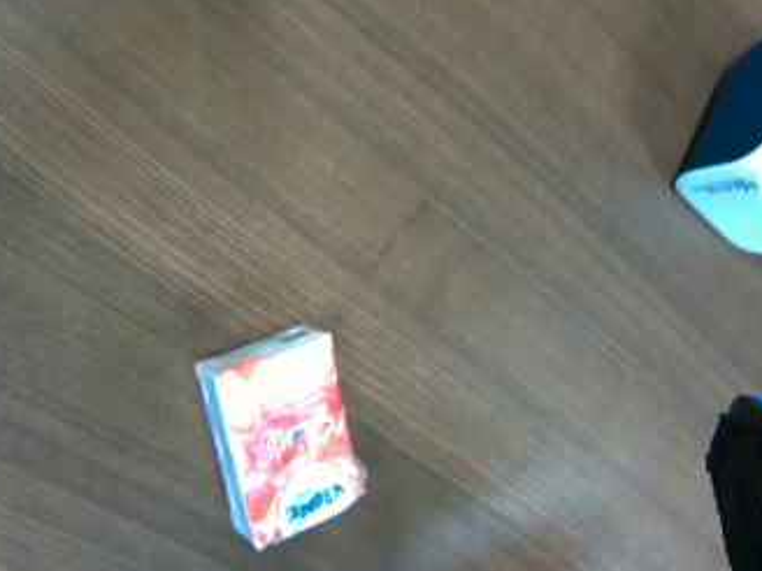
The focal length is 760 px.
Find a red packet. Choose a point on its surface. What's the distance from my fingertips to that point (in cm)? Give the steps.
Where the fingertips would meet: at (336, 440), depth: about 9.5 cm
Red packet: at (272, 393), depth: about 29.2 cm
Ahead = object depth - fingertip depth = 29.2 - 9.5 = 19.7 cm
Right of the fingertips: about -2.7 cm
Down from the fingertips: about 5.1 cm
Straight-line distance = sqrt(ahead^2 + right^2 + down^2) = sqrt(19.7^2 + (-2.7)^2 + 5.1^2) = 20.5 cm
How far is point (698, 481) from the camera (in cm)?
44.1
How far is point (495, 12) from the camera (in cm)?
38.7
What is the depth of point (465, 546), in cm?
36.6
